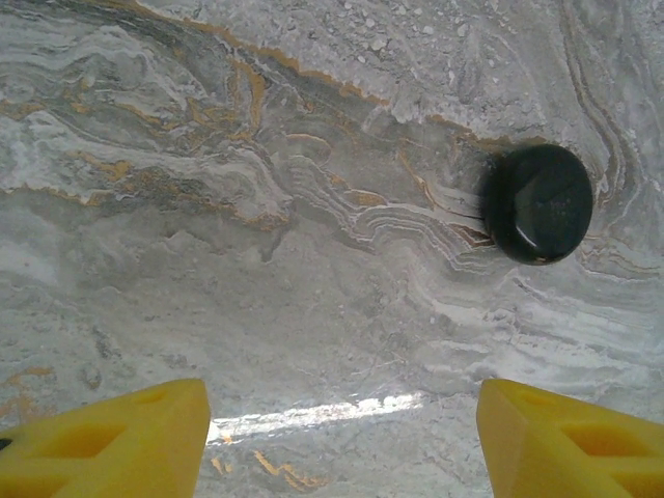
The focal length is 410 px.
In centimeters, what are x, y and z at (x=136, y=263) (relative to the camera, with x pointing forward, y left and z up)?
(12.3, 5.9, -0.4)

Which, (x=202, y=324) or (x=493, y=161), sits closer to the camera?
(x=202, y=324)

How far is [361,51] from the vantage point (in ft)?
0.477

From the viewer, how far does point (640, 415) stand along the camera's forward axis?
0.232 m

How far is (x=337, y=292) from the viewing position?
0.150 m

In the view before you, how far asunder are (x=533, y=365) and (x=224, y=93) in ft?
0.592

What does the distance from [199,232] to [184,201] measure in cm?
1.1

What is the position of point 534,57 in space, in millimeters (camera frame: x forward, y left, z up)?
(178, -90, 84)

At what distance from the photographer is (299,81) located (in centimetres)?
13.8

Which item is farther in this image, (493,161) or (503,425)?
(493,161)

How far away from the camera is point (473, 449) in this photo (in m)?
0.183

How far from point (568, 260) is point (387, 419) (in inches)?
4.61

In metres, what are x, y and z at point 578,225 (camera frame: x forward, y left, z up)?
(0.167, -0.103, 0.010)

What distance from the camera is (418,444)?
171 millimetres

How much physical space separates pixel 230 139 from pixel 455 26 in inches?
4.02

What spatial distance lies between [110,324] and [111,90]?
0.069 m

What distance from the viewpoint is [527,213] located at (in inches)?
6.21

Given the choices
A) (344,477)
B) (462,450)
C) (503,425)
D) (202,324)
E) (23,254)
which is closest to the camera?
(503,425)

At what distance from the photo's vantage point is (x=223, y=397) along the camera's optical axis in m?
0.137

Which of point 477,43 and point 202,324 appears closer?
point 202,324

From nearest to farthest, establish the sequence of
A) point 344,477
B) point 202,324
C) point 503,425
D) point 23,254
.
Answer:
point 503,425
point 23,254
point 202,324
point 344,477

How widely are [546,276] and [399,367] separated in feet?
0.285

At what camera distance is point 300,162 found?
0.460 ft
